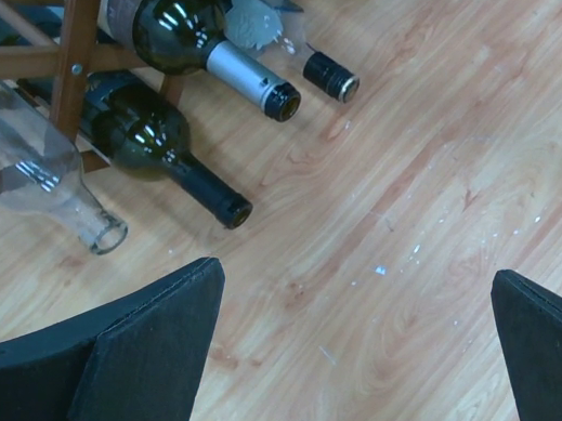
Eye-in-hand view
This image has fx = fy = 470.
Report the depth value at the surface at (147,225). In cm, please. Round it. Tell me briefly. Seen from the camera, the surface at (147,225) lies at a depth of 50 cm.
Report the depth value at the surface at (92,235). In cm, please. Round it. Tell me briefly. Seen from the camera, the surface at (92,235) lies at a depth of 33 cm.
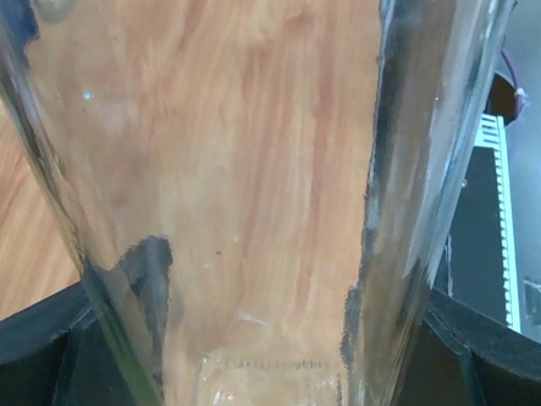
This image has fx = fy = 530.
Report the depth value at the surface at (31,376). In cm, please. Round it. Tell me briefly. Seen from the camera, the surface at (31,376) lies at a depth of 6 cm.
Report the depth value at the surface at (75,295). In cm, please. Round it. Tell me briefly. Seen from the camera, the surface at (75,295) lies at a depth of 10 cm.
